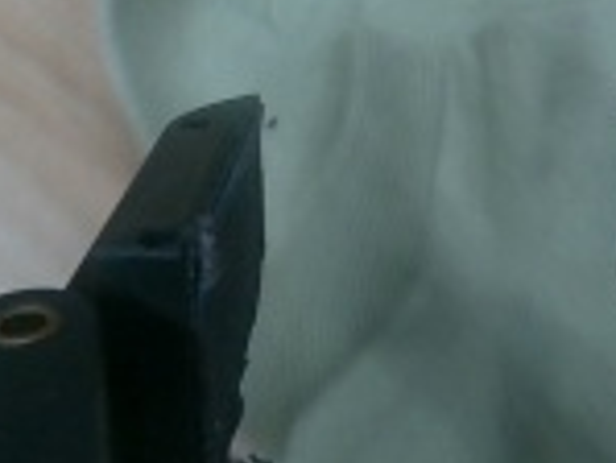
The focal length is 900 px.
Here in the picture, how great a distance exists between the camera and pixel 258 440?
0.148 meters

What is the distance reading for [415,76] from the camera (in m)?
0.156

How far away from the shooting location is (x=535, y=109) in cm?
15.2

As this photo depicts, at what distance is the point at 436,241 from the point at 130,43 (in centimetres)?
6.4

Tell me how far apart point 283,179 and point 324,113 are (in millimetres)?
14

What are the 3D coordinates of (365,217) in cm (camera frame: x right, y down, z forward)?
(1.0, -0.3, 14.8)

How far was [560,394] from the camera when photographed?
14.1 cm

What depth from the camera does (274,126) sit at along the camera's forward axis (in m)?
0.157

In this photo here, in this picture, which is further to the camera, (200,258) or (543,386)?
(543,386)

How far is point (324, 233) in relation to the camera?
147 millimetres

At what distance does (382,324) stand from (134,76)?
0.061 meters

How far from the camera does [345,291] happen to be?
0.484 ft

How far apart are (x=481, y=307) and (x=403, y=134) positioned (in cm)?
3.2

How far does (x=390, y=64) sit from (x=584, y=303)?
0.053 metres

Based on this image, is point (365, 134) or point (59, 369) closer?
point (59, 369)

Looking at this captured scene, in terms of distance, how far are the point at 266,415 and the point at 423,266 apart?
0.035 m

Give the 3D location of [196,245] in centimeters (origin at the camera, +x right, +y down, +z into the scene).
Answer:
(-0.9, 0.1, 7.4)

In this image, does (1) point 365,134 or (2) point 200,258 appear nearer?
(2) point 200,258

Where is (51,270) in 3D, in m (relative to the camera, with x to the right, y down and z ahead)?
(-0.044, 0.006, 0.158)

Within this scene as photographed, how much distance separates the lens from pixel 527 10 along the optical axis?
158 mm

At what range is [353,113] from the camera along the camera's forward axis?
0.505 feet
